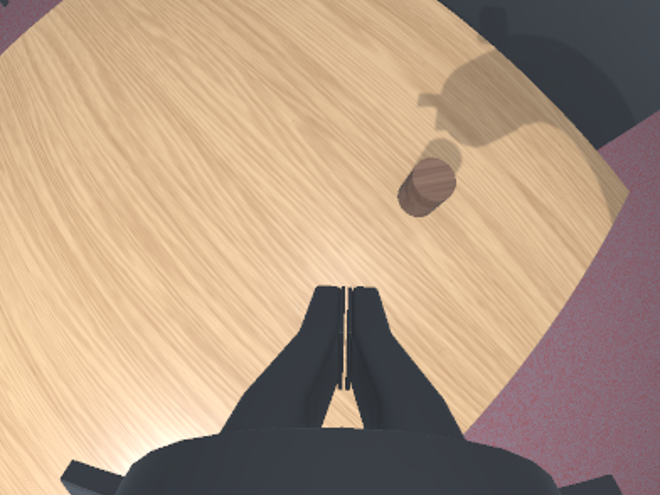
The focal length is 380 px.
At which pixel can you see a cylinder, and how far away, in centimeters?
(426, 187), 30.5 centimeters

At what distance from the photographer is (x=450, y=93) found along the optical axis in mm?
384

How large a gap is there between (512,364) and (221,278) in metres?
0.29

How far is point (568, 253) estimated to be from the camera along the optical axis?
0.36 metres

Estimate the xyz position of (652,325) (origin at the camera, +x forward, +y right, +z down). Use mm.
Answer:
(1275, 1457, 383)

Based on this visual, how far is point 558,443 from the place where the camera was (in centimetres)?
116.5

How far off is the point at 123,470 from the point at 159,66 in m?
0.43

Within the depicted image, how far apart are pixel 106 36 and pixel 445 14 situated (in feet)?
1.42

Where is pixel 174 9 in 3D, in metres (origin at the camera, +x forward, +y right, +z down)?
(0.384, -0.199, -0.293)

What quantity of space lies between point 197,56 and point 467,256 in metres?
0.36

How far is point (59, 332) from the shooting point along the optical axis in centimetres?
31.1

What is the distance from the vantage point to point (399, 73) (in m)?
0.38

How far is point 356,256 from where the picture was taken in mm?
345

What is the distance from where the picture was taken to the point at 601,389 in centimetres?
121.2

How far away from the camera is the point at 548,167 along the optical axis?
0.38m
